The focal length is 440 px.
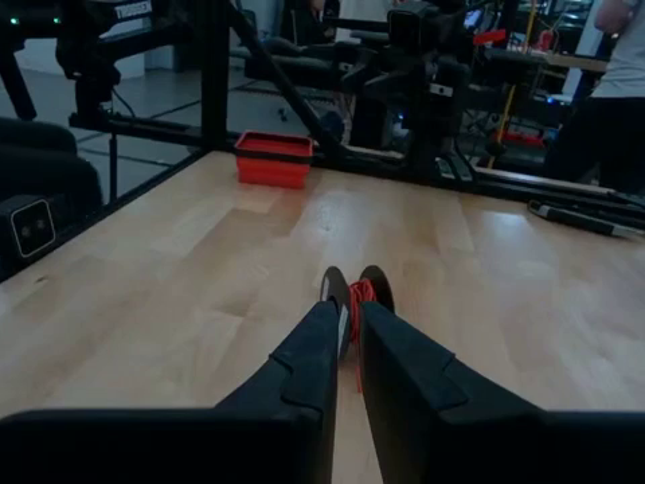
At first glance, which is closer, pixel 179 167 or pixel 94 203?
pixel 94 203

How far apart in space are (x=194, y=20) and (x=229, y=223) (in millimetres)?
404

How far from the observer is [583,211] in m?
0.69

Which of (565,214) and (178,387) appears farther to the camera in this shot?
(565,214)

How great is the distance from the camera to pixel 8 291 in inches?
13.31

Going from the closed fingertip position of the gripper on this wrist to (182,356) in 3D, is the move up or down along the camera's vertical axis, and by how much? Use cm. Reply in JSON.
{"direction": "down", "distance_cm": 6.2}

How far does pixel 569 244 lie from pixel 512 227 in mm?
72

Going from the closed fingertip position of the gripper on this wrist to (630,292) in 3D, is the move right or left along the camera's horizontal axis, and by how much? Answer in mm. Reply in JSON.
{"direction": "right", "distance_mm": 332}

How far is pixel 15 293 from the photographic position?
0.34m

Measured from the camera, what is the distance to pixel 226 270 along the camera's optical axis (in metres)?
0.41

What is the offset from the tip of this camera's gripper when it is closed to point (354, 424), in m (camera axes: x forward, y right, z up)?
(0.166, 0.014, -0.096)

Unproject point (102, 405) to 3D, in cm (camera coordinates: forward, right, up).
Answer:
(25.8, -13.4, -9.9)

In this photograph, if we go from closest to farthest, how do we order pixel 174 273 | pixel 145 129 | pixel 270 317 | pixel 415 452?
pixel 415 452
pixel 270 317
pixel 174 273
pixel 145 129

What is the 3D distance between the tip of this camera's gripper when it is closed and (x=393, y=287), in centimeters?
32.7

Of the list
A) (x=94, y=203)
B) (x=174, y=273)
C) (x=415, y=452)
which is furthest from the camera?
(x=94, y=203)

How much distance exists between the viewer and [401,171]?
2.412ft

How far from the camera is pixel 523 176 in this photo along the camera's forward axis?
80.7cm

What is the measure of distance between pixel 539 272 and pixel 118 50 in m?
0.73

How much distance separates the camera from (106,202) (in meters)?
0.53

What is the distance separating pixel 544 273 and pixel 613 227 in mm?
214

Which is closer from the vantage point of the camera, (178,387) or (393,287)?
(178,387)

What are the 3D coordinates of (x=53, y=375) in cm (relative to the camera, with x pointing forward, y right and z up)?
(27.1, -17.4, -8.6)

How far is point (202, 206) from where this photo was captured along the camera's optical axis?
0.54 meters

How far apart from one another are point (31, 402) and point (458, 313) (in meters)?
0.34

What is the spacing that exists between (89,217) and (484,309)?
41.1 cm

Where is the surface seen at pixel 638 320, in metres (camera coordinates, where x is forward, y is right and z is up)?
(0.439, 0.311, -0.078)

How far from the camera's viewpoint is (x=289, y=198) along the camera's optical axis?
60.1 centimetres
